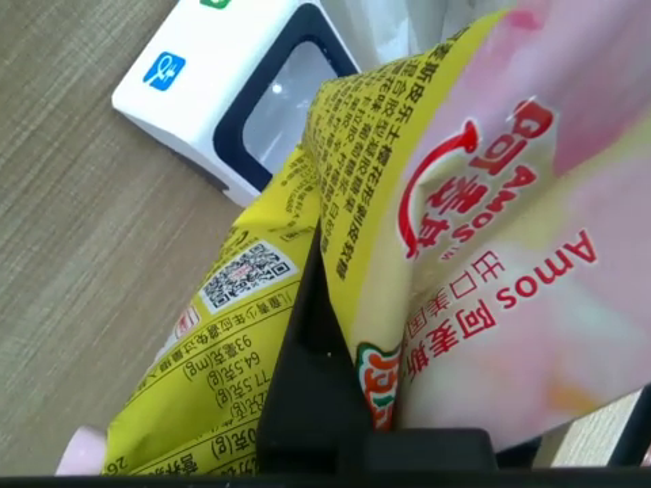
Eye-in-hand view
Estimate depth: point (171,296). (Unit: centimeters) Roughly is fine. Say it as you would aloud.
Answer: Twenty-eight centimetres
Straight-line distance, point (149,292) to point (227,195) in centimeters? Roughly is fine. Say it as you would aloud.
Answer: Eight centimetres
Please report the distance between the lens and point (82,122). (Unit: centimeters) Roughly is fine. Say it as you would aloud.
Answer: Twenty centimetres
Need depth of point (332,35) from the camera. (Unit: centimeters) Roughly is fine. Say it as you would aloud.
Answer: Twenty-one centimetres
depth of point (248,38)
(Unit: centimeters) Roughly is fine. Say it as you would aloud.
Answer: Eighteen centimetres
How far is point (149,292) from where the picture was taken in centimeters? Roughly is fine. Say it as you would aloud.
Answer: Twenty-seven centimetres
